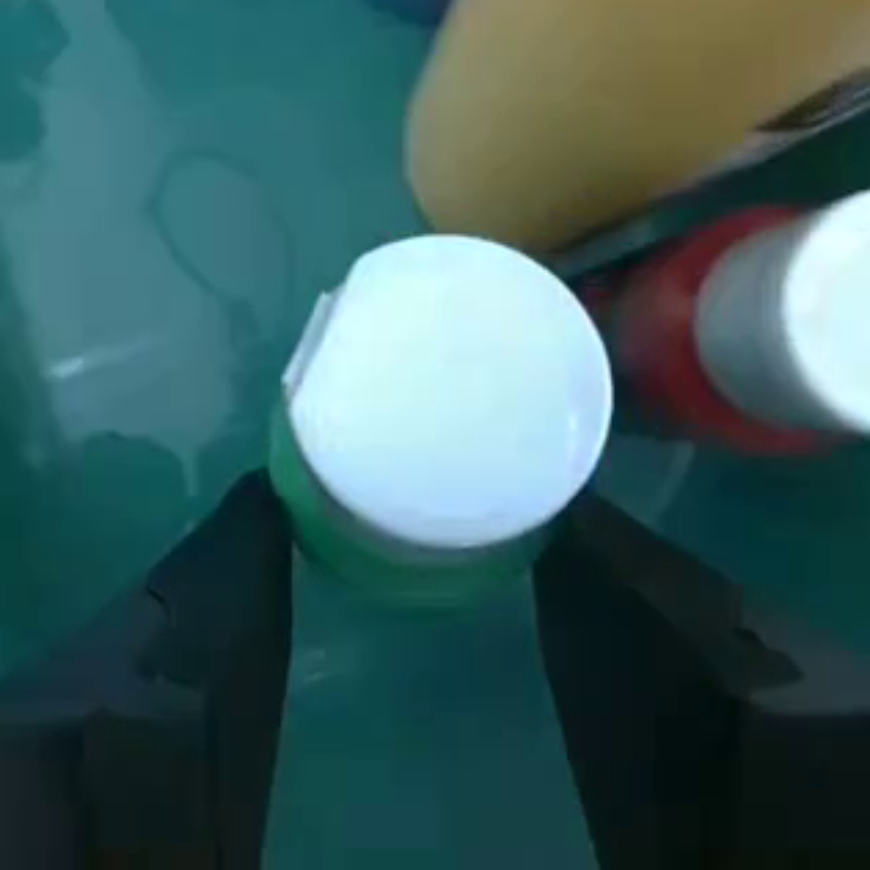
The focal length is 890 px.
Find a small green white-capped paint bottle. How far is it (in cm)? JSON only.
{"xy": [441, 419], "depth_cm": 7.3}
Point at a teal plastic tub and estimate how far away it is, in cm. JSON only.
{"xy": [6, 100], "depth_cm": 18.9}
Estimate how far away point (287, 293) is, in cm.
19.0
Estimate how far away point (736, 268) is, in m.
0.102
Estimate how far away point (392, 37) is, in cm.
19.3
